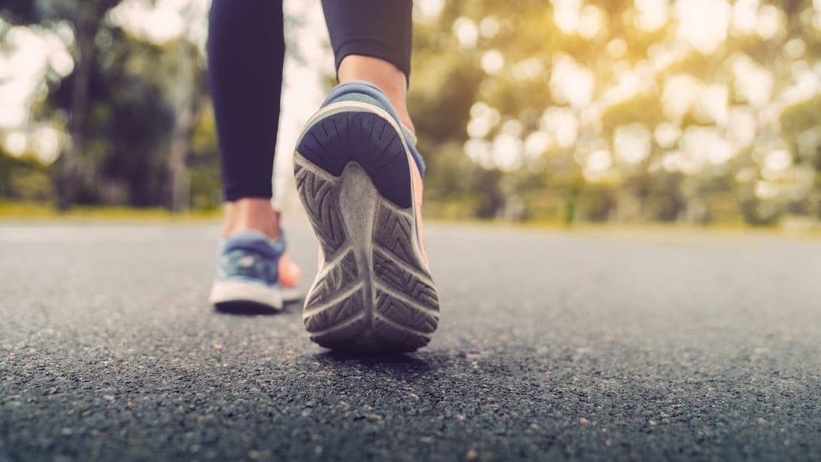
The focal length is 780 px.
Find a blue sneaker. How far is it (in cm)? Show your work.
Pixel: (366, 225)
Edge pixels: (348, 84), (380, 351)
Size in pixels = √((380 − 348)² + (351 − 84)²) = 269 px
Actual size ≈ 21.0 cm
Depth = focal length × actual size / size in pixels = 780 × 21.0 / 269 = 60.9 cm
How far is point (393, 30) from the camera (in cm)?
68.7
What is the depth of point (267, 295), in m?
0.880
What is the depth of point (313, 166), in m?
0.602
